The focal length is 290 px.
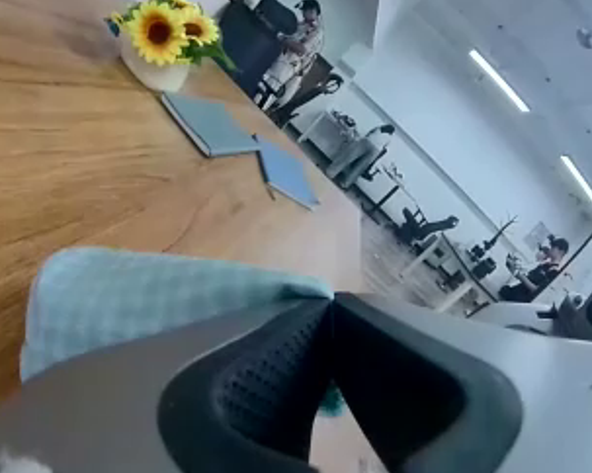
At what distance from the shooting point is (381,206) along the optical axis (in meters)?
4.94

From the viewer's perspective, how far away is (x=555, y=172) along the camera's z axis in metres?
4.02

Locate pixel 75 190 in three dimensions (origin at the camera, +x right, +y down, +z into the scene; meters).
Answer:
(-0.202, -0.030, 0.243)

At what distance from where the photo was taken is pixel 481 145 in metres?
4.23

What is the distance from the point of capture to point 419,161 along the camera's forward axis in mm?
4561

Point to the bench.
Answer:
[2,120]

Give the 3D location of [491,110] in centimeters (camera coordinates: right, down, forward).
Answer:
(331.6, -197.8, 399.7)

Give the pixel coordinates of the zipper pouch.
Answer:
(139, 296)

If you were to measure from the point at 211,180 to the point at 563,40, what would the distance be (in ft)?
12.78

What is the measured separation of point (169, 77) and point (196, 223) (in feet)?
0.96

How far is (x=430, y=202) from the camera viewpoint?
4.75 meters

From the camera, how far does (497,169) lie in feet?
14.07

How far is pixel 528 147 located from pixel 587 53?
2.42m

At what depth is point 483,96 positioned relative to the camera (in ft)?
12.96

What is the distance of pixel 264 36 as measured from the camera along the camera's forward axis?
4.122 feet

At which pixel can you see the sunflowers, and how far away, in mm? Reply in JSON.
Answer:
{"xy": [163, 30], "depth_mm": 371}

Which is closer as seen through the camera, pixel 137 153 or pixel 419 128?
pixel 137 153

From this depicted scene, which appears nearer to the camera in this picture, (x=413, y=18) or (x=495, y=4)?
(x=495, y=4)

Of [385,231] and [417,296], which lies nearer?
[417,296]

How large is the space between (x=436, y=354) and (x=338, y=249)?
22.65 inches
